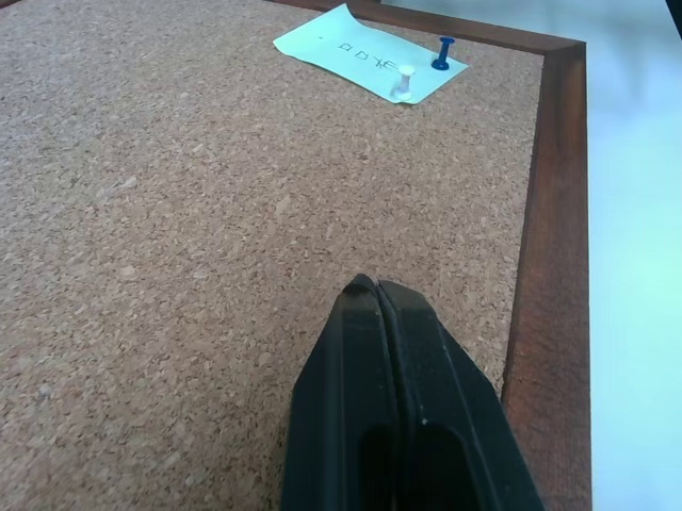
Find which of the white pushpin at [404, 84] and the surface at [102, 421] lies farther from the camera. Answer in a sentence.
I think the white pushpin at [404, 84].
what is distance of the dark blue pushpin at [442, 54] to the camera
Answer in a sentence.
The camera is 18.3 centimeters from the dark blue pushpin at [442, 54].
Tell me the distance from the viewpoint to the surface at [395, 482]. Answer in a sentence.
Its depth is about 6.0 centimeters.
